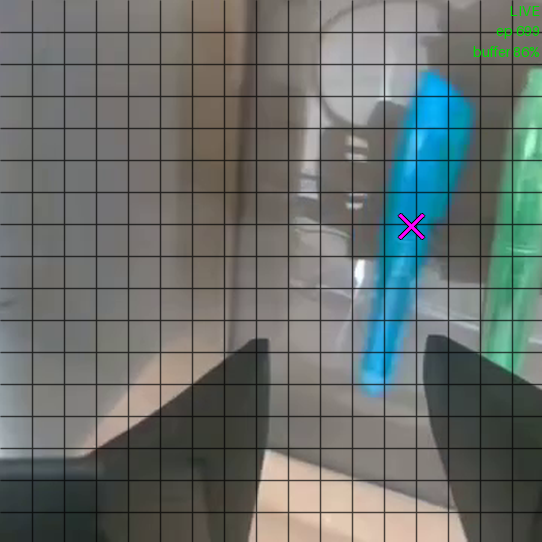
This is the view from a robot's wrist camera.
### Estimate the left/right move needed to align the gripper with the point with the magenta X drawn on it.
0.017 meters to the right.

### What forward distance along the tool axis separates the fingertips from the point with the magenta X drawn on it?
0.024 meters.

